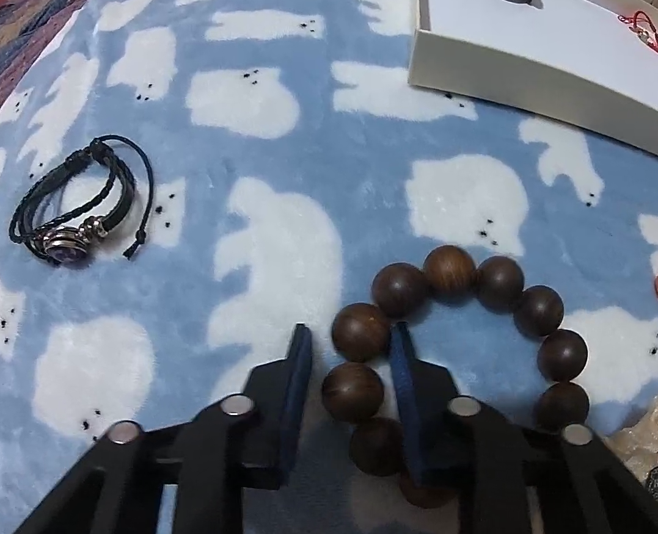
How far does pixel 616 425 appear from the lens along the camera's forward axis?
0.113 m

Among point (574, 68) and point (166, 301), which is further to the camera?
point (574, 68)

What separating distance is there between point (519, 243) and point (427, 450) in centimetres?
11.1

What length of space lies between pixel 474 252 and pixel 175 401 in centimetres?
12.7

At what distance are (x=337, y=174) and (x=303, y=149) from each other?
0.020 m

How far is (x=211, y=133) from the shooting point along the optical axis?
16.5cm

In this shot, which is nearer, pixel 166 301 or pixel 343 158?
pixel 166 301

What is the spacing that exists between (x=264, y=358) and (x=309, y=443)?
33 mm

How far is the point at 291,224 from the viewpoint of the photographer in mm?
147

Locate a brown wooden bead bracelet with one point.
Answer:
(497, 300)

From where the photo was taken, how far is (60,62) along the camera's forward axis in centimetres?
20.1

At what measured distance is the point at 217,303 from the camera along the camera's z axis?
0.134m

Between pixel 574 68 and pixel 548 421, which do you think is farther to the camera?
pixel 574 68

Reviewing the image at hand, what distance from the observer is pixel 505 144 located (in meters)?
0.168

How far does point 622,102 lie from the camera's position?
145 millimetres

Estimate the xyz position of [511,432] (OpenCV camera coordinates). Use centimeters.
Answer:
(3.6, 3.4, 6.4)

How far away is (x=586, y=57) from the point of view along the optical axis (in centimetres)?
20.7

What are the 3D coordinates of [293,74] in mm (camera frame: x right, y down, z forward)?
(-20, -102, 181)

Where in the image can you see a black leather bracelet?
(87, 202)
